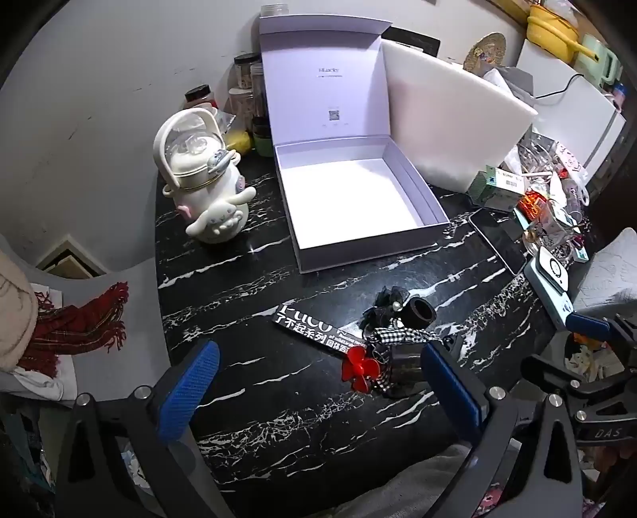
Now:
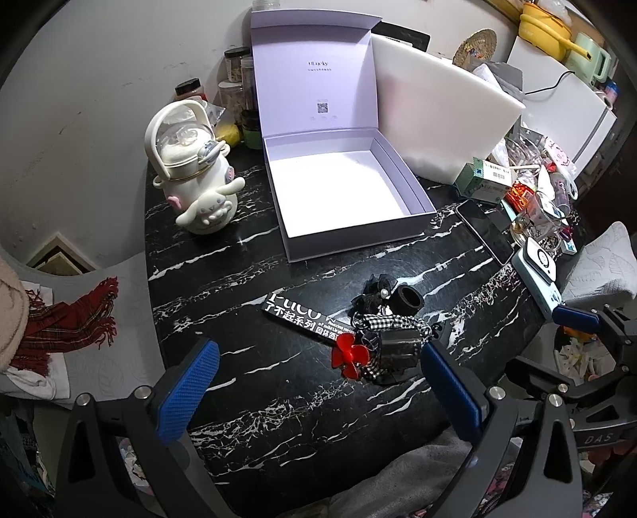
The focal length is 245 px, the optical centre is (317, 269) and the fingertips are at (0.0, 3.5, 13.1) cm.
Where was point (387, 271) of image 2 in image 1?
[400, 282]
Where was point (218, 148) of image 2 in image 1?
[228, 157]
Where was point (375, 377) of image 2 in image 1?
[385, 390]
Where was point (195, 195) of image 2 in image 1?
[205, 204]
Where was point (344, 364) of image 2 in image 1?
[354, 377]
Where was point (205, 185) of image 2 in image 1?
[215, 195]
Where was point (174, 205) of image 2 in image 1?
[184, 214]
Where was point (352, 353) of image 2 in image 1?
[363, 366]
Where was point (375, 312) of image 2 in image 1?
[387, 326]
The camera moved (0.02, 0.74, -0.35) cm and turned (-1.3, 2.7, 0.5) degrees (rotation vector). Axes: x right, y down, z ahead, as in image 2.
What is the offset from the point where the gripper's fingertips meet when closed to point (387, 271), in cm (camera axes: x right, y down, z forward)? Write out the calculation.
Same point in image 1: (400, 282)
Lens distortion: small
With the camera's turn undone = (400, 282) rotated by (1.3, -2.7, -0.5) degrees = (387, 276)
Shift in y = 276 − 271 = 5 px, too small to triangulate
Depth by eye ≈ 34.3 cm
Right of the camera ≈ 10.1 cm
Down from the camera ≈ 0.2 cm
From the fingertips = (right, down, depth) − fingertips = (10.1, 0.2, 34.3) − (0.0, 3.5, 13.1) = (10.1, -3.3, 21.2) cm
Would closing now pinch that exact spot? no
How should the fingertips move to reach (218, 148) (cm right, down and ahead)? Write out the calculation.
Same point in image 1: (228, 157)
Lens distortion: too large to triangulate
Depth by eye ≈ 23.4 cm
Right of the camera ≈ -11.1 cm
Down from the camera ≈ -13.6 cm
From the fingertips = (right, down, depth) − fingertips = (-11.1, -13.6, 23.4) − (0.0, 3.5, 13.1) = (-11.1, -17.1, 10.3) cm
Would closing now pinch that exact spot? no
